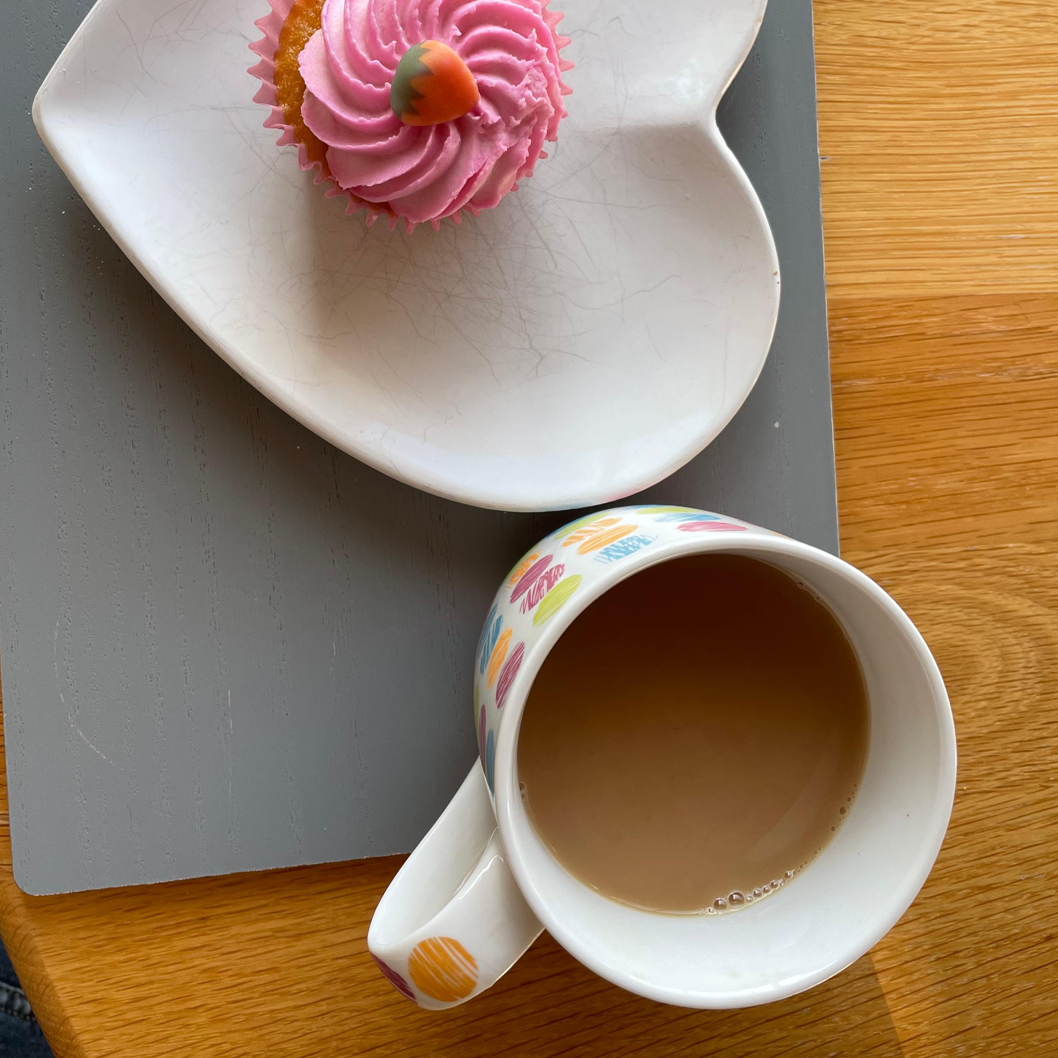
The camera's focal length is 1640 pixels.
Of the white heart-shaped plate and the white ceramic mug, which sits deeper in the scene?
Answer: the white heart-shaped plate
Of the cupcake and the surface at [864, 360], which sits deeper in the scene?
Answer: the surface at [864, 360]
From the camera, how far is the grey painted wooden board in inches?
Answer: 15.2 inches
Is distance camera to the surface at [993, 875] smaller than 7 inches?
Answer: no
I want to know how far the surface at [17, 268] is from the camera. [inches]
Answer: 15.0 inches
